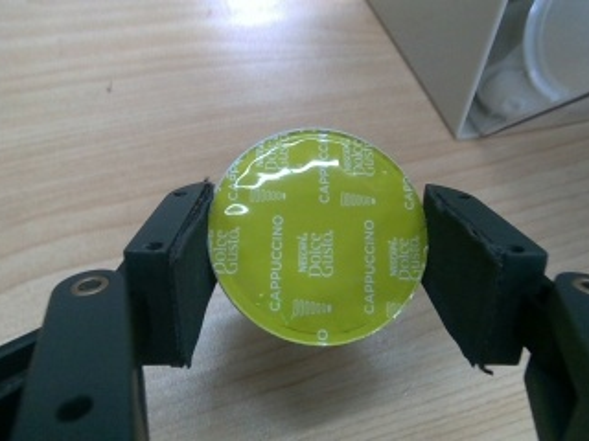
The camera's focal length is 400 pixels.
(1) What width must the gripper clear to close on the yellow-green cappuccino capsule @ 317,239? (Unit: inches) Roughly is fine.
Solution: That'd be about 2 inches.
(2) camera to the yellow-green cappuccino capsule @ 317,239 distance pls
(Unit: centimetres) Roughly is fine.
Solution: Close to 9 centimetres.
